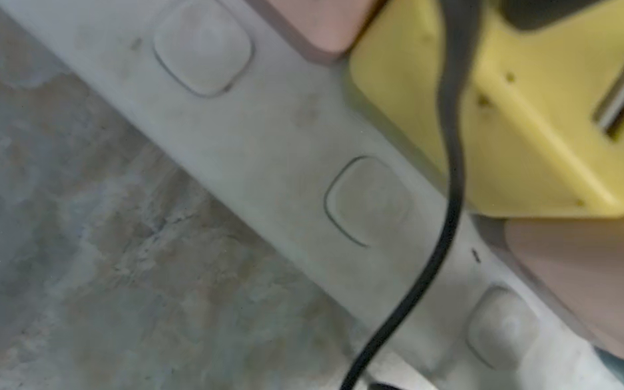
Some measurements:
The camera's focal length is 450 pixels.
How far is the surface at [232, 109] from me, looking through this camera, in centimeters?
9.1 cm
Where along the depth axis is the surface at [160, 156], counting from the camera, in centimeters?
11.7 cm
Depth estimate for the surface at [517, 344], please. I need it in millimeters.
98 mm
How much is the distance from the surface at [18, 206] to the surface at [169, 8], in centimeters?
5.8 cm
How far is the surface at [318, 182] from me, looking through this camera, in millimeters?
93 mm
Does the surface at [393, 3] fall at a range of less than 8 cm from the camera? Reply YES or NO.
YES
